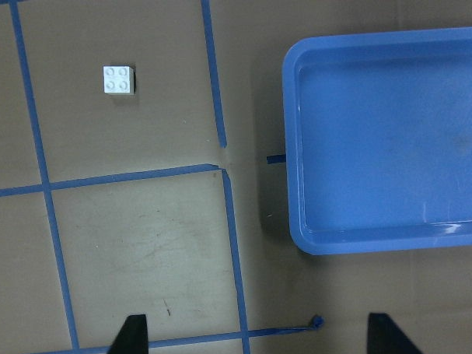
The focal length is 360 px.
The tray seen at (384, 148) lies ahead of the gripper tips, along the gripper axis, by 31.9 centimeters.
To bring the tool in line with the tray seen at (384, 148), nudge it right.
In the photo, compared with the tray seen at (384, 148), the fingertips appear lower.
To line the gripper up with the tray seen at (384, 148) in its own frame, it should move 18.7 centimeters to the right and 7.6 centimeters up.
